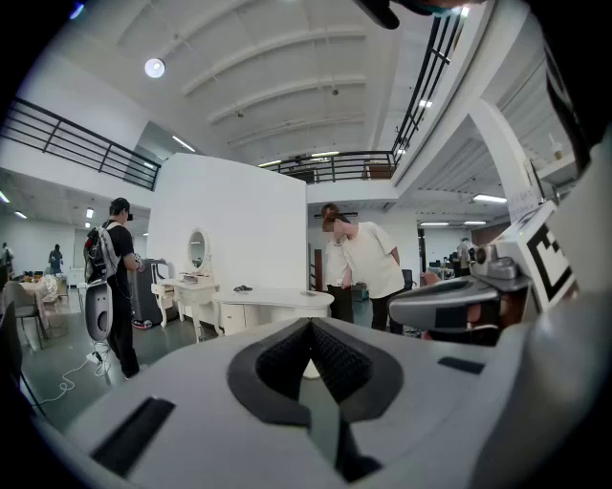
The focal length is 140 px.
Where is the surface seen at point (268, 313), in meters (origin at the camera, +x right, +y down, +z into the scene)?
(-0.476, 0.845, 1.636)

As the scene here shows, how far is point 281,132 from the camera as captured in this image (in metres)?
4.982

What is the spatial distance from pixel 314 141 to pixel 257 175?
5.108 metres

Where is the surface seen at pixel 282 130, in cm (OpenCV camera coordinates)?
(-99.0, -463.0, 487.3)

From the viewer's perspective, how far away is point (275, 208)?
1.758m

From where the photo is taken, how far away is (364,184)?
3023 millimetres

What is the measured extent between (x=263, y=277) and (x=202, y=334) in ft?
3.523

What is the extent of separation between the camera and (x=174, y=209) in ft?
7.371

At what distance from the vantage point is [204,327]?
1858mm

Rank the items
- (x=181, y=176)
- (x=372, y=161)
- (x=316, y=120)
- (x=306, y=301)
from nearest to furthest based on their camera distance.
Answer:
1. (x=306, y=301)
2. (x=181, y=176)
3. (x=372, y=161)
4. (x=316, y=120)

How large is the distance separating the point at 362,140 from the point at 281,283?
6.570 metres

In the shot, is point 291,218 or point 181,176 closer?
point 291,218

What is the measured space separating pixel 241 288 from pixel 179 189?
2631 mm

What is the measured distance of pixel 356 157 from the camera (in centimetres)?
336.0

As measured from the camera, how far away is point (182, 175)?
231.6cm

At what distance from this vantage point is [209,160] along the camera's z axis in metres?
2.148

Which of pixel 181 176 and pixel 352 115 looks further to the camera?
pixel 352 115

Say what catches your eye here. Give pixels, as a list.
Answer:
- oval mirror (196,251)
